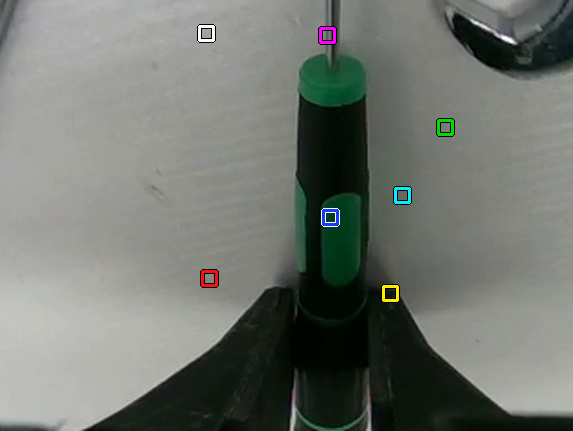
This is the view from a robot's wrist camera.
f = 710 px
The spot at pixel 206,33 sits 111 mm from the camera.
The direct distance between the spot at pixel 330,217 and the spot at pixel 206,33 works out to 36 mm.
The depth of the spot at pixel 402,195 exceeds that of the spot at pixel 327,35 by 20 mm.
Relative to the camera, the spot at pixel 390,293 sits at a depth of 137 mm.
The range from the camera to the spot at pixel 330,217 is 119 mm.
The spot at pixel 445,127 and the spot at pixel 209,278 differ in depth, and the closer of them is the spot at pixel 445,127.
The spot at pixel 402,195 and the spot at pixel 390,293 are 21 mm apart.
